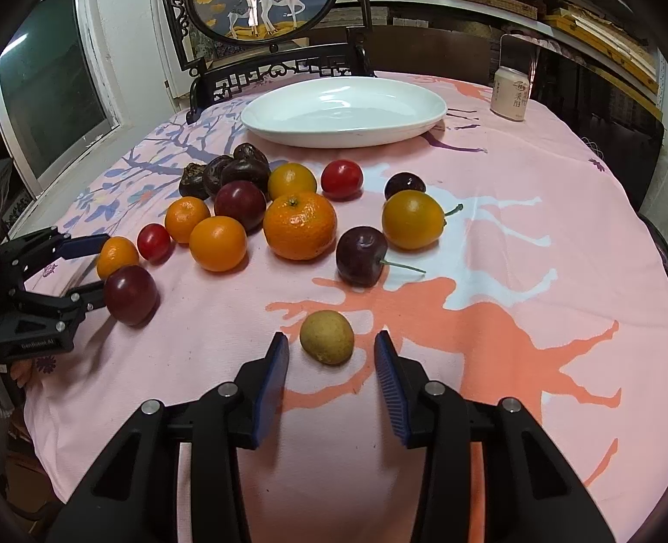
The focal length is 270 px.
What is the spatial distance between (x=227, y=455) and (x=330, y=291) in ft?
0.35

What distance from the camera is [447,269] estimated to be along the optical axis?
5.89 inches

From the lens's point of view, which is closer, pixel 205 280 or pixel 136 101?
pixel 205 280

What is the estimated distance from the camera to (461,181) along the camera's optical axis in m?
0.20

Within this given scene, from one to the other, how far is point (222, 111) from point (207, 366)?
0.49 meters

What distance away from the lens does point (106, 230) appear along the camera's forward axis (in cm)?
22.3

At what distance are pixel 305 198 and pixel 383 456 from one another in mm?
140

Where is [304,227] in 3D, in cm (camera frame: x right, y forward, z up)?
(-1.7, 14.6, 2.5)

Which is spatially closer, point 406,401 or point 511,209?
point 406,401

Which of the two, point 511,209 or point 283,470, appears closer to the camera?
point 283,470

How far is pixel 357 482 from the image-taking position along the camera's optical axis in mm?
84

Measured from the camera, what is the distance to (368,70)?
410mm

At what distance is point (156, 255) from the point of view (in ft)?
0.56

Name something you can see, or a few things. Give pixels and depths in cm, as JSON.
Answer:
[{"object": "small yellow-green round fruit", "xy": [327, 336], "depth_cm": 11.2}, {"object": "white oval ceramic dish", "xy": [344, 113], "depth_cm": 31.2}, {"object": "small cream jar", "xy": [510, 98], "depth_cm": 28.9}]

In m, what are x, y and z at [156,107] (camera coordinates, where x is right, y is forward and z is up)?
(-0.937, 0.976, 0.871)

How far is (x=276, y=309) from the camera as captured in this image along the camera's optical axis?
14.4cm

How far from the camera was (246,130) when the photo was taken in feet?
1.04

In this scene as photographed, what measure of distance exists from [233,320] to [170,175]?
25.1 cm
